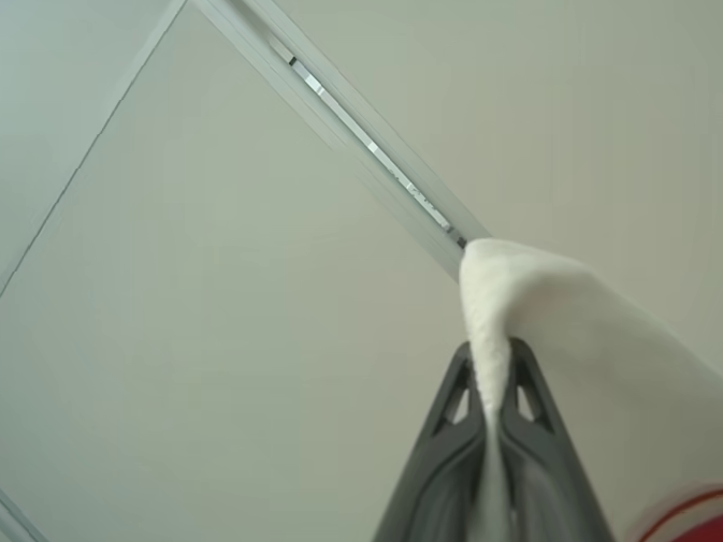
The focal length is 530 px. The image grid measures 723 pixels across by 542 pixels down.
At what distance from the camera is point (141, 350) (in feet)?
2.678

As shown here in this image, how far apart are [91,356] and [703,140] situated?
856 mm

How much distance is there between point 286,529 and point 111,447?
0.298 m

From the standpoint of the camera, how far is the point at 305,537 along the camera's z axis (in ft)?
2.495

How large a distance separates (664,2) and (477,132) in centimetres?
22.9

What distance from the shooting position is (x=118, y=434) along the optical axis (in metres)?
0.854

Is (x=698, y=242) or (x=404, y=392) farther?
(x=404, y=392)

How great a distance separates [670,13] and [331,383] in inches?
22.72

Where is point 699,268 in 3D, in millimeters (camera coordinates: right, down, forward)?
(365, -5, 516)

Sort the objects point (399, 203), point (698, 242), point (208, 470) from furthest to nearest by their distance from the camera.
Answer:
1. point (208, 470)
2. point (399, 203)
3. point (698, 242)

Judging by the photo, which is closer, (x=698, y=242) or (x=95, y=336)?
(x=698, y=242)

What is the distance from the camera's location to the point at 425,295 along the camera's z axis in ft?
2.109

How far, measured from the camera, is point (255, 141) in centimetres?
70.4

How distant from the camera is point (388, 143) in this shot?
637mm

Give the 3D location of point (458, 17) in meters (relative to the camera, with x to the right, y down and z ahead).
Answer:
(0.107, -0.278, 0.589)

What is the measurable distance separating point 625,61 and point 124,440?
84.7 centimetres

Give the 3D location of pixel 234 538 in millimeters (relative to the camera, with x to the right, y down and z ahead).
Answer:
(-185, 396, 806)

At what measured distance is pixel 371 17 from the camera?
2.066 ft

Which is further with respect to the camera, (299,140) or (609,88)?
(299,140)

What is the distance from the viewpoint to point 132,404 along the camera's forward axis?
835 millimetres

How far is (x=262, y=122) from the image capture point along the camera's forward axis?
698 millimetres

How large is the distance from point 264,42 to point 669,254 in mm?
532

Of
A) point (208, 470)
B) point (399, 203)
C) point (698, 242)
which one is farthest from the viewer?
point (208, 470)
